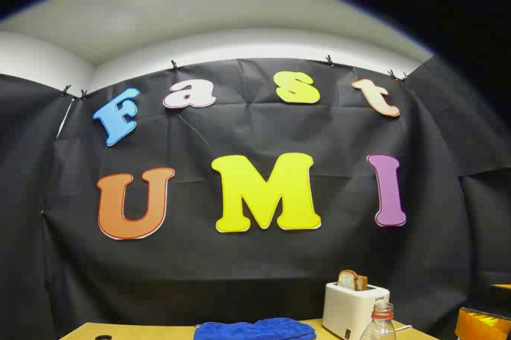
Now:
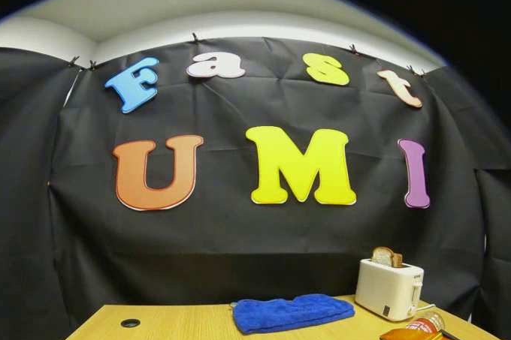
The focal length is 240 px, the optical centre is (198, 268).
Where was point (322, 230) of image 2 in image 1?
[287, 255]
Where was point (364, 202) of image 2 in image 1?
[330, 224]
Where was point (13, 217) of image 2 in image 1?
[10, 241]
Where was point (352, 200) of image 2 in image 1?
[316, 223]
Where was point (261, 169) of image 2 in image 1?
[224, 199]
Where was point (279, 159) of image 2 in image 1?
[243, 188]
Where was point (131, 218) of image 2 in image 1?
[111, 246]
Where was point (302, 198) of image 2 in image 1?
[265, 225]
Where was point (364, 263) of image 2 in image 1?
[328, 286]
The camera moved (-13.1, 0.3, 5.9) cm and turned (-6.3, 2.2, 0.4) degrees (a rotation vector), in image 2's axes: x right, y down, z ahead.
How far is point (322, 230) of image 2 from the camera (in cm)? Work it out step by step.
Same point in image 1: (287, 255)
Lens distortion: too large to triangulate
Estimated depth ≈ 65.3 cm
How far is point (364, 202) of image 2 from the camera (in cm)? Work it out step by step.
Same point in image 1: (330, 224)
Lens distortion: too large to triangulate
Estimated depth ≈ 60.2 cm
